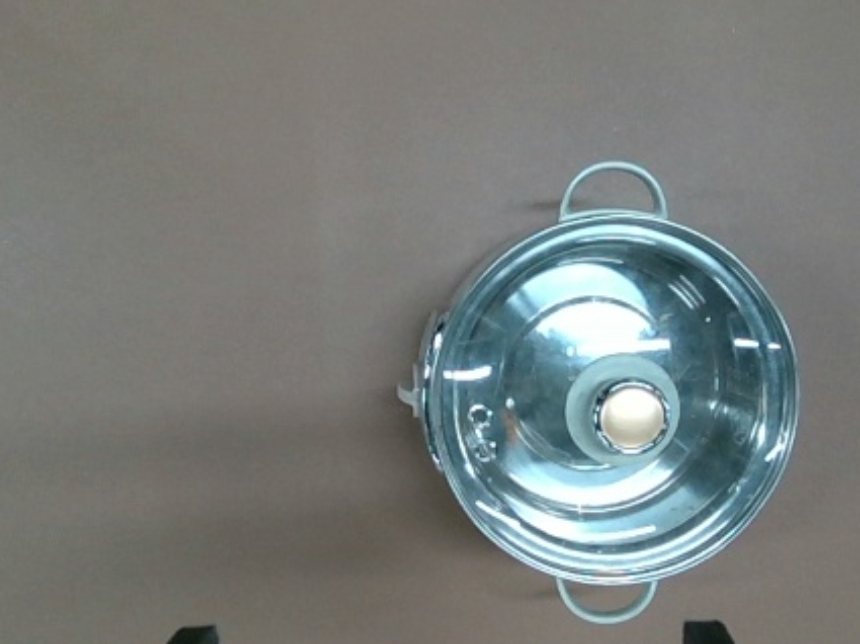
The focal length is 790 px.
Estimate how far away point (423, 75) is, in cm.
61.8
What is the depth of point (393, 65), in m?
0.616
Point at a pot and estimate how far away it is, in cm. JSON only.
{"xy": [602, 393], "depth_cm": 47.3}
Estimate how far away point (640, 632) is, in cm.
66.4
